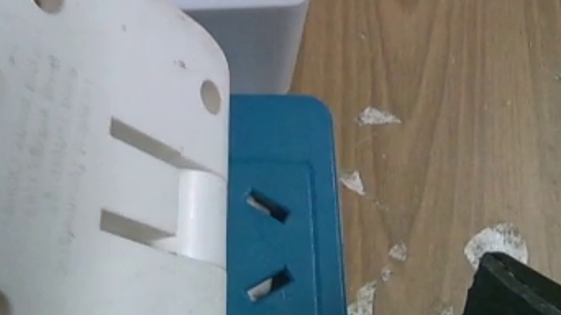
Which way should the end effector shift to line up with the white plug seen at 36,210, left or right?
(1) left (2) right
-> (1)
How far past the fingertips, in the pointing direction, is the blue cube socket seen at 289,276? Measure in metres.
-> 0.011 metres.
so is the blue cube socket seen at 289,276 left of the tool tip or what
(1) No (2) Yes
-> (1)
